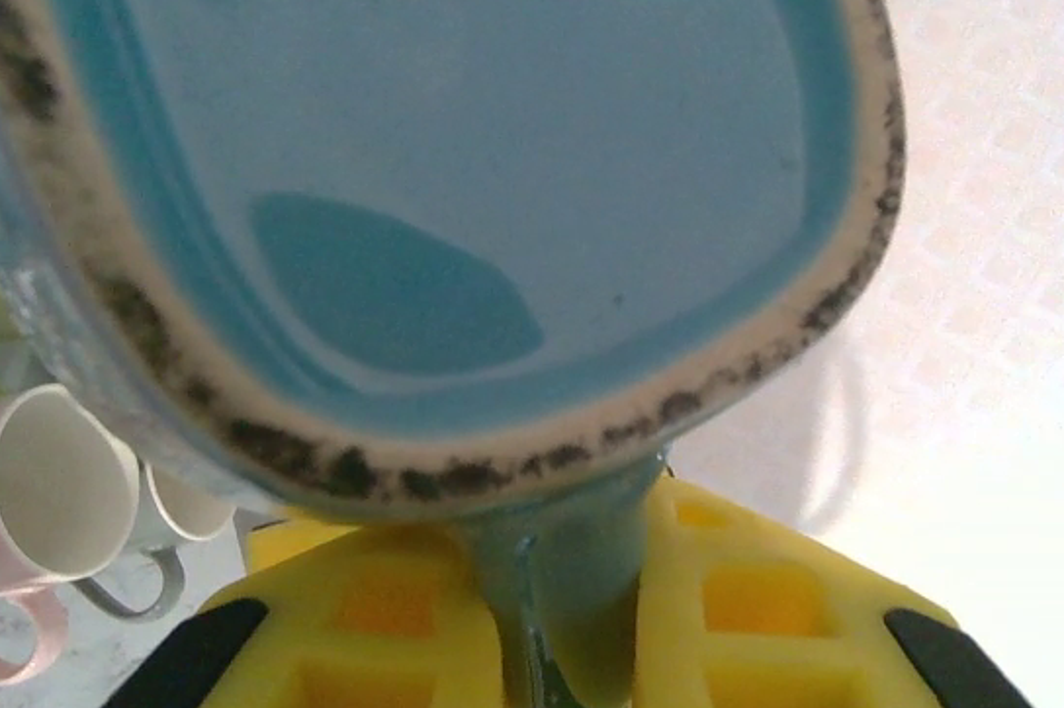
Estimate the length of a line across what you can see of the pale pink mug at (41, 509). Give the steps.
Physical size ~ 11.4 cm
Endpoints: (41, 386), (41, 671)
Apparent size = 671 - 386 = 285 px
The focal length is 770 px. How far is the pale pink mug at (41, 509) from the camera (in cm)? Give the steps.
Depth = focal length * physical size / apparent size = 770 * 11.4 / 285 = 30.8 cm
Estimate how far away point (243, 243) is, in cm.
5.5
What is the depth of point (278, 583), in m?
0.066
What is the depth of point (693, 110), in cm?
6.6
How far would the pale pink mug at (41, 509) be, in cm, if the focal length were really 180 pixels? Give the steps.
Depth = focal length * physical size / apparent size = 180 * 11.4 / 285 = 7.2 cm
